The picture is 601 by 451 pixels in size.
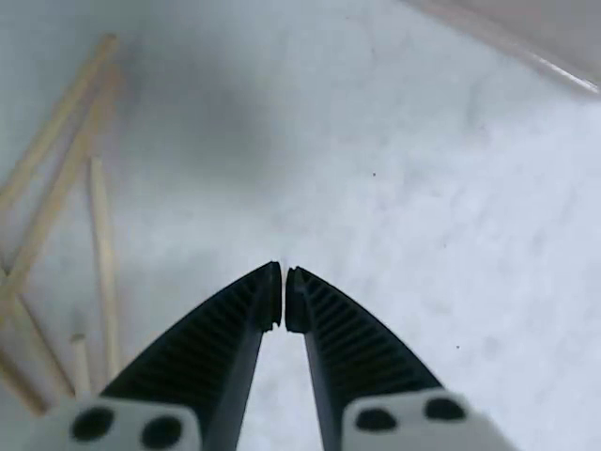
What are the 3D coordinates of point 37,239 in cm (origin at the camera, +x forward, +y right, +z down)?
(16.6, -10.0, 0.8)

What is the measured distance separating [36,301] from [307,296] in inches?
4.70

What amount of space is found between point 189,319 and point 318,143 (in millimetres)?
82

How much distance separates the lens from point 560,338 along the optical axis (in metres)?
0.169

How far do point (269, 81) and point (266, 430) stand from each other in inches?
5.53

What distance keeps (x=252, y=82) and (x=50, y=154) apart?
0.080 meters

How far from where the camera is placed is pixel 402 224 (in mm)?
162

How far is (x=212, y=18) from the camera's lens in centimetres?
15.0

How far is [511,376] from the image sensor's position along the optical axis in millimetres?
172

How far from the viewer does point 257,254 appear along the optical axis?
0.543ft

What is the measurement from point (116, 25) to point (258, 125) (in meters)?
0.060

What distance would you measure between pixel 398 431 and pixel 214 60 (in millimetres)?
131

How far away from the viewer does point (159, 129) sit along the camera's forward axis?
0.517 feet

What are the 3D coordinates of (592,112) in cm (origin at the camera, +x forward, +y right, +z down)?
(15.3, 10.6, -3.8)

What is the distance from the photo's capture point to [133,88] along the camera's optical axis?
0.155 meters

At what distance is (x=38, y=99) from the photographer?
156 mm

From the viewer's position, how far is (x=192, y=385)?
3.31 inches

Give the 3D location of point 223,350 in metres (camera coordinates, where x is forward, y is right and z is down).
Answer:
(0.094, -0.016, 0.029)
